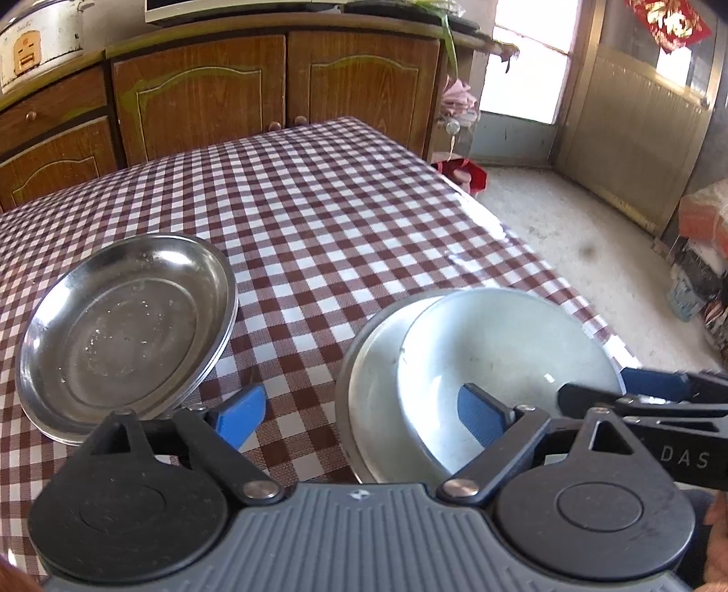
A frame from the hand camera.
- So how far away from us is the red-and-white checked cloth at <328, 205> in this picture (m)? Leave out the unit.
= 0.407
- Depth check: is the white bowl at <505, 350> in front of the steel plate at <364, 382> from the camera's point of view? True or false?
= false
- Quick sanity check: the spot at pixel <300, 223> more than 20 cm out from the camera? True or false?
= true
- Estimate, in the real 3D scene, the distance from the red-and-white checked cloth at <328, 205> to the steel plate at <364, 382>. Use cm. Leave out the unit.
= 31.0
